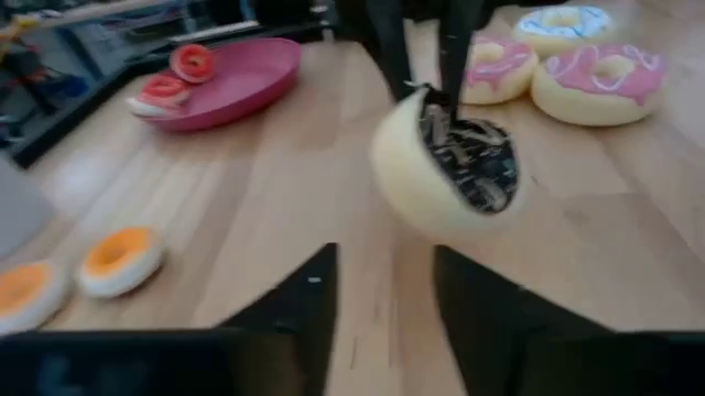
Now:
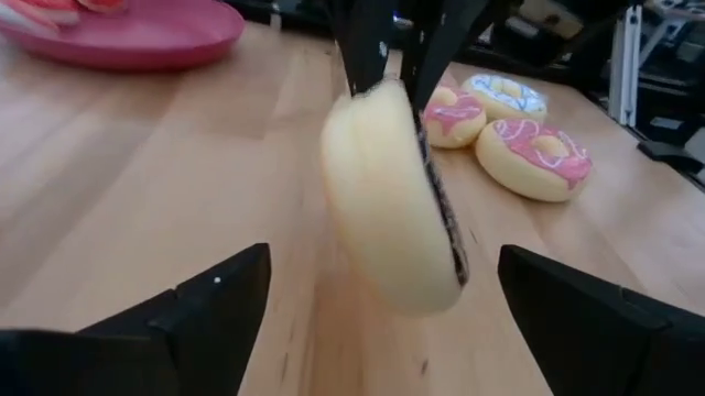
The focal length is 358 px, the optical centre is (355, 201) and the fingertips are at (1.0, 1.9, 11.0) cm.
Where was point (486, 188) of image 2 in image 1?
[548, 130]
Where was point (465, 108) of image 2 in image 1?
[511, 58]
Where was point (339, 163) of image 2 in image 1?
[381, 166]
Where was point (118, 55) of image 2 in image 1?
[220, 113]
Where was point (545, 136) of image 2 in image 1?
[607, 58]
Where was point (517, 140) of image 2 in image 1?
[570, 73]
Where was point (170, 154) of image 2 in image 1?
[271, 176]
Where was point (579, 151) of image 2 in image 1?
[649, 60]
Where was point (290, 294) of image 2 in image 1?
[374, 261]
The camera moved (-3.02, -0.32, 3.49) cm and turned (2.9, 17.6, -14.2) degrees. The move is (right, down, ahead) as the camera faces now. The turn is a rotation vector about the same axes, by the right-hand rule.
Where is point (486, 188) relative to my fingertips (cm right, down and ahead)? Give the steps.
Match in image 1: (548, 130)
Lens distortion: small
Corrected for the turn = (548, 130) rotated by (-2.9, -17.6, 14.2) degrees = (431, 186)
Parallax in x = 431 - 486 = -55 px
Pixels from centre = 431 - 355 = 76 px
Depth = (focal length * move right - pixels from centre * move ahead) / parallax = (358 * (-3.02) - 76 * 3.49) / (-55) = (-1081.16 - 265.24) / (-55) = -1346.4 / (-55) = 24.5 cm
Right of the camera = (x - centre x) * depth / focal length = (486 - 355) * 24.5 / 358 = 9.0 cm
Down from the camera = (y - centre y) * depth / focal length = (188 - 201) * 24.5 / 358 = -0.9 cm
Offset = (right, down, depth) - fingertips = (9.0, -0.9, 24.5) - (1.0, 1.9, 11.0) = (8.0, -2.8, 13.5) cm
Is that point where the fingertips would close? no
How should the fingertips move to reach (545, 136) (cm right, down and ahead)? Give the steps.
Match in image 1: (607, 58)
Lens distortion: small
Corrected for the turn = (607, 58) rotated by (-2.9, -17.6, 14.2) degrees = (486, 141)
Parallax in x = 486 - 545 = -59 px
Pixels from centre = 486 - 355 = 131 px
Depth = (focal length * move right - pixels from centre * move ahead) / parallax = (358 * (-3.02) - 131 * 3.49) / (-59) = (-1081.16 - 457.19) / (-59) = -1538.35 / (-59) = 26.1 cm
Right of the camera: about 14.0 cm
Down from the camera: about -4.8 cm
Offset = (right, down, depth) - fingertips = (14.0, -4.8, 26.1) - (1.0, 1.9, 11.0) = (13.0, -6.7, 15.1) cm
Is that point where the fingertips would close? no
